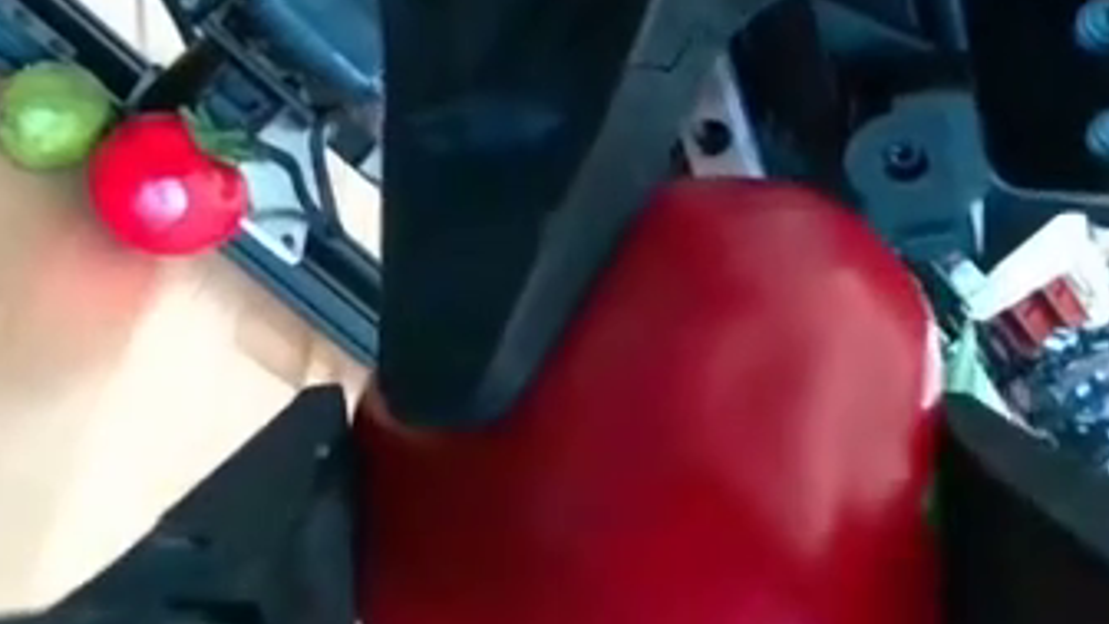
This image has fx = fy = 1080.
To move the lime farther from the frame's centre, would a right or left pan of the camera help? Right
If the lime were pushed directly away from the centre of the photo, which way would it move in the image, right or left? Left
